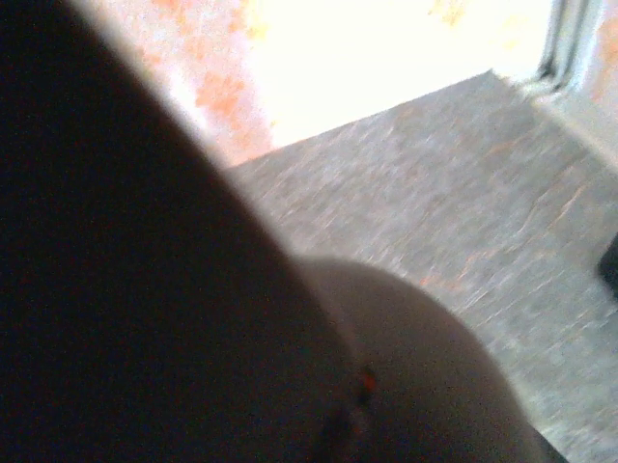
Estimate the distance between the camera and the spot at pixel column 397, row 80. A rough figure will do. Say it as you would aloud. forty-seven centimetres
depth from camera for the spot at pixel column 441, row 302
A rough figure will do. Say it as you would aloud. thirty-two centimetres
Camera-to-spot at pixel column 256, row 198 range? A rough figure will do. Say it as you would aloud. forty-six centimetres
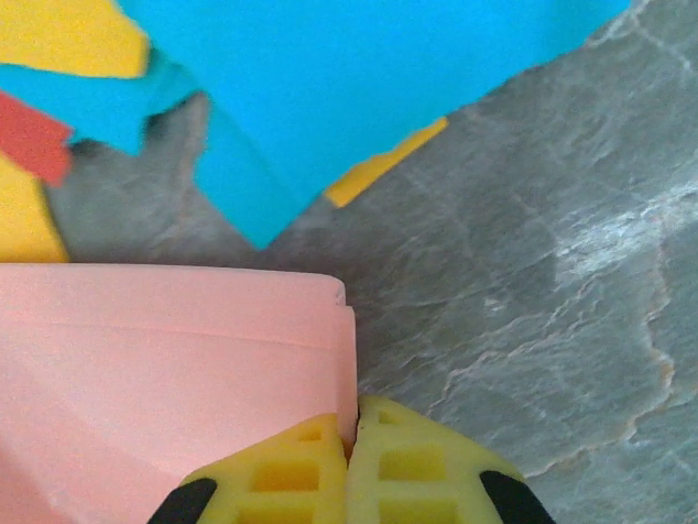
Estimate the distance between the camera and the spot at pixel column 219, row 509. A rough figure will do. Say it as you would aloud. six centimetres
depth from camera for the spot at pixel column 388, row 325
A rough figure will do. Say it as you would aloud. ten centimetres
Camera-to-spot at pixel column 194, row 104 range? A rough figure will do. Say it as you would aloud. nine centimetres
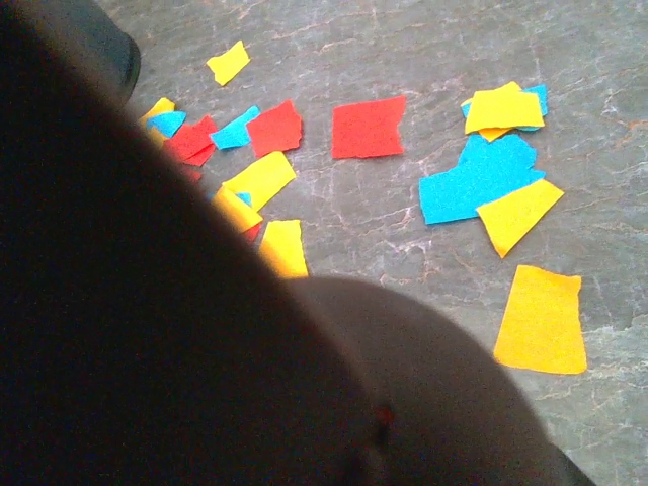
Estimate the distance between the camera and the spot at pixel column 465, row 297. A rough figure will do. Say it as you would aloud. twenty-seven centimetres
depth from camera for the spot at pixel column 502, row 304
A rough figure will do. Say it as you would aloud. twenty-six centimetres
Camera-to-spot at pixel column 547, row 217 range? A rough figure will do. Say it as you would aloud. twenty-eight centimetres
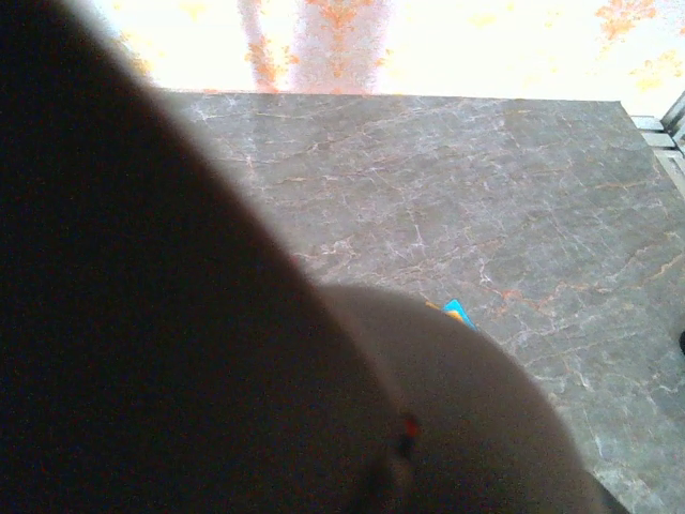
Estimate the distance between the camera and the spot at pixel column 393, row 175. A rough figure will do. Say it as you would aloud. forty centimetres
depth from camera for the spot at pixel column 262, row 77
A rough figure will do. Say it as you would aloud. forty-six centimetres
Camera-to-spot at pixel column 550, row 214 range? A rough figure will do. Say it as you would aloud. thirty-nine centimetres
